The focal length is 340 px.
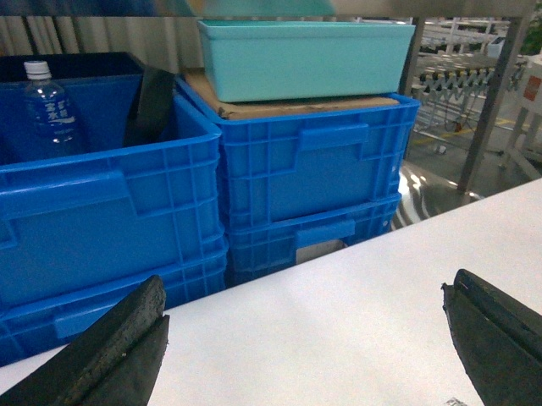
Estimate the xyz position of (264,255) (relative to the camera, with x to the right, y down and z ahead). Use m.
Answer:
(-0.020, 0.068, 0.523)

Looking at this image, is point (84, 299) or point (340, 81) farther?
point (340, 81)

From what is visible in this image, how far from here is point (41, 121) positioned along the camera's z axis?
0.552m

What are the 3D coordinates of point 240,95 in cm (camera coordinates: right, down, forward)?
(-5.3, -16.7, 49.2)

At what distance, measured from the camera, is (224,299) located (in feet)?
1.445

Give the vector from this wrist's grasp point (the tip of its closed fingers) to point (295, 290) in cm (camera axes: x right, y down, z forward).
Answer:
(1.5, 8.4, 35.6)

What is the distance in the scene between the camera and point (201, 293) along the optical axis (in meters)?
0.459

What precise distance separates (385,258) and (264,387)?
27.2 cm

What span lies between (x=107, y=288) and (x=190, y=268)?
9.5 centimetres

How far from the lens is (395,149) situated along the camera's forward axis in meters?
0.536

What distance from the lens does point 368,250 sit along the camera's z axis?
0.535 meters

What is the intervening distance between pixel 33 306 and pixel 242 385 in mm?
232

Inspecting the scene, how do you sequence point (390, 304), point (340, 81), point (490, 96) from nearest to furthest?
1. point (390, 304)
2. point (340, 81)
3. point (490, 96)

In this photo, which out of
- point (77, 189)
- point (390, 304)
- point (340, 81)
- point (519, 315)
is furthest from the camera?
point (340, 81)

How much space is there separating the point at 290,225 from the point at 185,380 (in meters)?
0.248

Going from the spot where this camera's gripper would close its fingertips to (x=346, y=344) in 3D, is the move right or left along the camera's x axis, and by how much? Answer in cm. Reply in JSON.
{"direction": "right", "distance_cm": 6.8}

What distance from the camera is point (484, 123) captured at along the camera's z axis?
1.143 meters

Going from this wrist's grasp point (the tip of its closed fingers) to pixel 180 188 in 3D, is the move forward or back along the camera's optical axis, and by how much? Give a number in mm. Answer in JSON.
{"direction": "forward", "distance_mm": 273}

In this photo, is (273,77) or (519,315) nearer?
(519,315)

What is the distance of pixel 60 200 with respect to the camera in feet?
1.015

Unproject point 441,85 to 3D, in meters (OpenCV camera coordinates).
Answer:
(0.925, -0.708, 1.925)

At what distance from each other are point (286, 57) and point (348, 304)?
0.347 metres

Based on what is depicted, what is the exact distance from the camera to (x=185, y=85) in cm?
61.5

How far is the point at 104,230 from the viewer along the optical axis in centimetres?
35.7

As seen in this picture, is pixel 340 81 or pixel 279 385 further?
pixel 340 81

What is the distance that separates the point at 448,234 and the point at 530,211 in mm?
207

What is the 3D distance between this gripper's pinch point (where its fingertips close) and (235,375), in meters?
0.295
